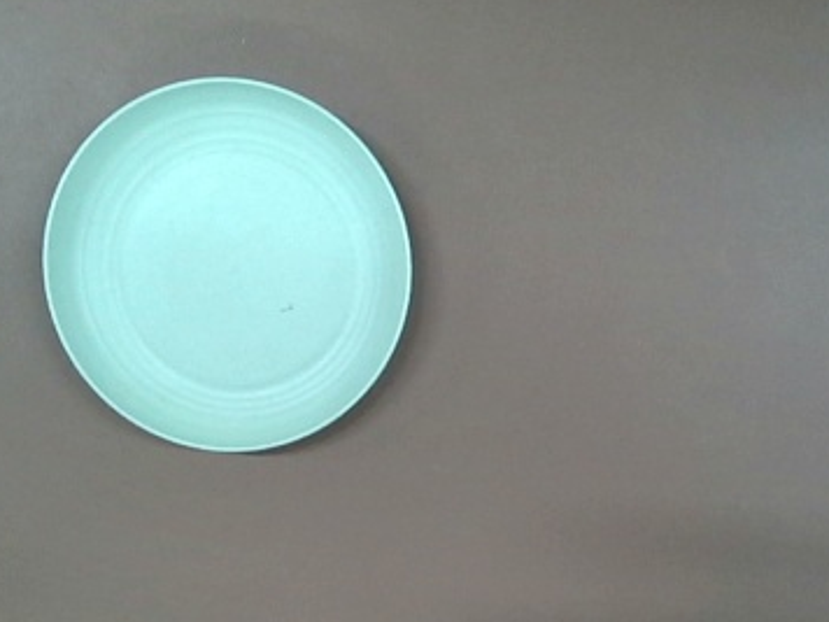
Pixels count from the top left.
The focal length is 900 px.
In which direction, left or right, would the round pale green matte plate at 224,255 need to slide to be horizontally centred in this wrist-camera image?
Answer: Right.
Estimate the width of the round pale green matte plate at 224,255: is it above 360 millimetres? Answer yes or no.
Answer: No.
